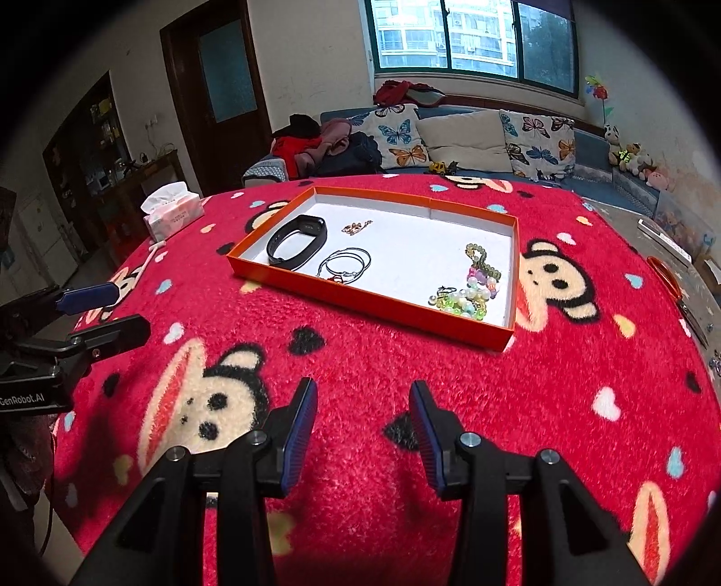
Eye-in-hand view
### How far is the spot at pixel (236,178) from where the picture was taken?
220.0 cm

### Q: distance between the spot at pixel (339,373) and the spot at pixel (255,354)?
7.6 cm

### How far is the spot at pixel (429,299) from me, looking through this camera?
24.6 cm

